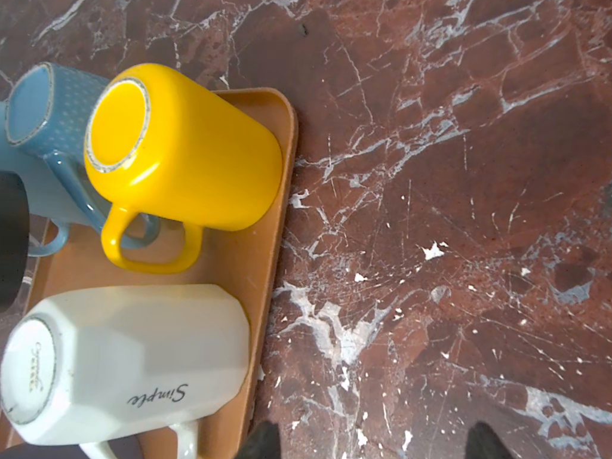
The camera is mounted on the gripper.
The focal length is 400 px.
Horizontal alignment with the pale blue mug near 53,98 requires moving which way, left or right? Easy: left.
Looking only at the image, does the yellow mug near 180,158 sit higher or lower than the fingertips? In the image, the yellow mug near 180,158 appears higher than the fingertips.
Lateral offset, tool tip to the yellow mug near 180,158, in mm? Best guess: 98 millimeters left.
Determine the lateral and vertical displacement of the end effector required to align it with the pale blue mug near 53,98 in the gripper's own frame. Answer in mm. Shift 188 millimeters left and 34 millimeters up.
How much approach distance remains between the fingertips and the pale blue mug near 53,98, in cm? 18.9 centimeters ahead.
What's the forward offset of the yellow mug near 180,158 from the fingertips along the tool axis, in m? I'd say 0.146 meters.
